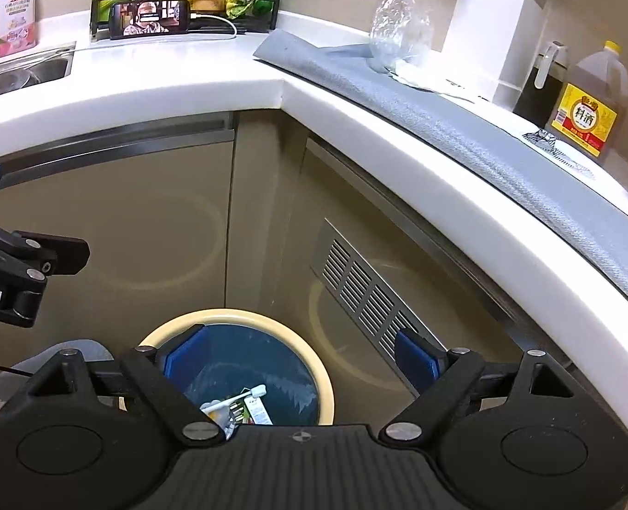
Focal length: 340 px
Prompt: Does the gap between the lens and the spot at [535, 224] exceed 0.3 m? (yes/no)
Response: no

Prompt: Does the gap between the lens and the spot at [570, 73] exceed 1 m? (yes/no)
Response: no

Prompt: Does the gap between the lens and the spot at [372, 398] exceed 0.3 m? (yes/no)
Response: yes

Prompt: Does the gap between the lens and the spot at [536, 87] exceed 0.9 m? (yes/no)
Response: no

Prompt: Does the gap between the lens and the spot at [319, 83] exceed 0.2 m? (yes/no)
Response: yes

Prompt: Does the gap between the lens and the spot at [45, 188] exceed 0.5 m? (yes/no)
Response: no

